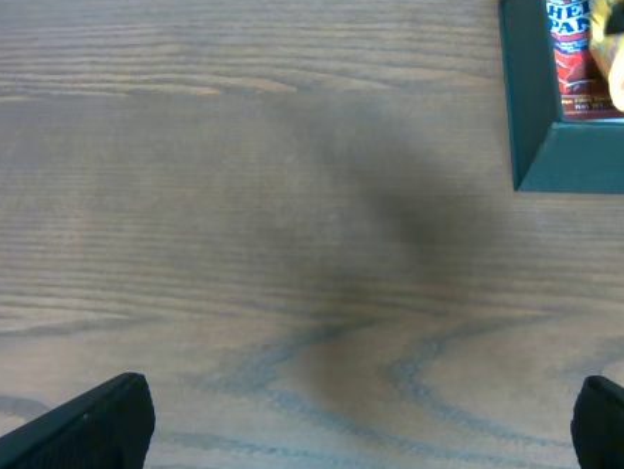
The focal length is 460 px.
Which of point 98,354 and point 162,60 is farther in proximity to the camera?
point 162,60

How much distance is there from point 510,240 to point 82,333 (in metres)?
0.28

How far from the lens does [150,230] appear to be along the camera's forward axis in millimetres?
333

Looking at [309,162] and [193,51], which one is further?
[193,51]

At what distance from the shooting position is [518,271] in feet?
0.93

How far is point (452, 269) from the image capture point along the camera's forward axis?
0.29m

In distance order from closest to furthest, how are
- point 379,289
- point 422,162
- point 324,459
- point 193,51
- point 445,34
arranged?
point 324,459, point 379,289, point 422,162, point 445,34, point 193,51

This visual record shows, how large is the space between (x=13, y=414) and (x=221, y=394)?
128 mm

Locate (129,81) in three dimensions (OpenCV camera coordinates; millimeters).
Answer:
(-148, -125, 391)

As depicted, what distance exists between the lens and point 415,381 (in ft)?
0.88

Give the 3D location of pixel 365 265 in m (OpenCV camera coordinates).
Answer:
(0.036, 0.020, 0.300)

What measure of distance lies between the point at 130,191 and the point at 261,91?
12.4cm

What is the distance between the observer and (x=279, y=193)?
1.083 feet

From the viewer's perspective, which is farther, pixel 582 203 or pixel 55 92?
pixel 55 92

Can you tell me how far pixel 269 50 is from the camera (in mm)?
385

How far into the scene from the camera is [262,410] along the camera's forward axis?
10.82 inches

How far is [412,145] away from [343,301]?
125 mm

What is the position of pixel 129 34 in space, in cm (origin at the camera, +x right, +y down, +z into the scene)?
(-15.6, -17.2, 41.3)

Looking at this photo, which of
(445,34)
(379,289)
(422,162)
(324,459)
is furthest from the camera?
(445,34)

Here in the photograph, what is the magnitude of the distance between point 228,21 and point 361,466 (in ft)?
1.18

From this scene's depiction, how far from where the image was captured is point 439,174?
0.32 m

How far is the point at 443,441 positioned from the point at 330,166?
194 millimetres

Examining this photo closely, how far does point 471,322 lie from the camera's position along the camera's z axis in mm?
276
